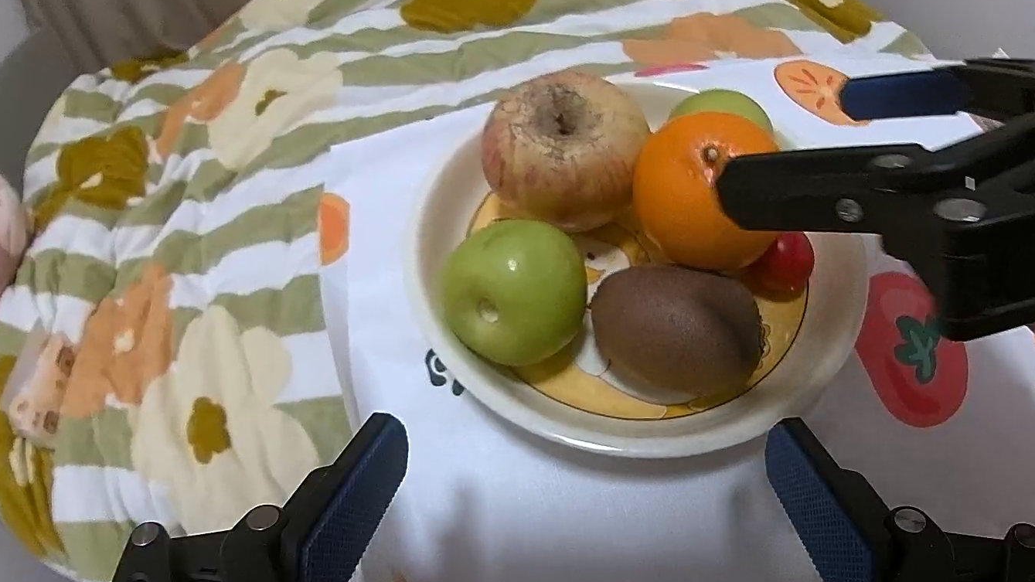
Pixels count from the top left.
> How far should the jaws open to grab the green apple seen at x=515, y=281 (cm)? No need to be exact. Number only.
5
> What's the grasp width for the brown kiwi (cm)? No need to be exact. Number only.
4
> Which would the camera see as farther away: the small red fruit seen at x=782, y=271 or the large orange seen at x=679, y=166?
small red fruit
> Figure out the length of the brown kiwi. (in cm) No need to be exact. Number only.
6
